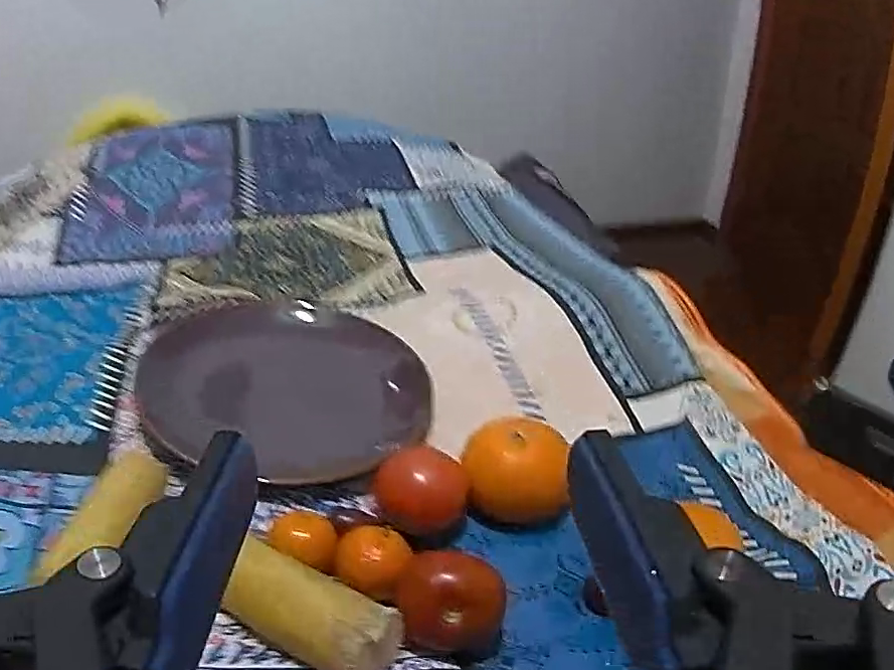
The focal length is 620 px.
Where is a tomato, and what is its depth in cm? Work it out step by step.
Location: (418, 489)
Edge pixels: (379, 510), (466, 475)
Span in pixels = sqrt((466 - 379)^2 + (510 - 475)^2) = 94 px
Real span: about 4.9 cm
Depth = focal length * real span / span in pixels = 620 * 4.9 / 94 = 32.3 cm
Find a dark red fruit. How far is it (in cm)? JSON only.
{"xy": [452, 604], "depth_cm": 23.4}
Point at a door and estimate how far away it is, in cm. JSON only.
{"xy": [837, 37], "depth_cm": 161.2}
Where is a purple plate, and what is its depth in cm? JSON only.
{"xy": [282, 388], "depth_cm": 40.6}
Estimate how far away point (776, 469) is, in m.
0.359
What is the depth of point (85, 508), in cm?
24.9
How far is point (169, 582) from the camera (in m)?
0.072
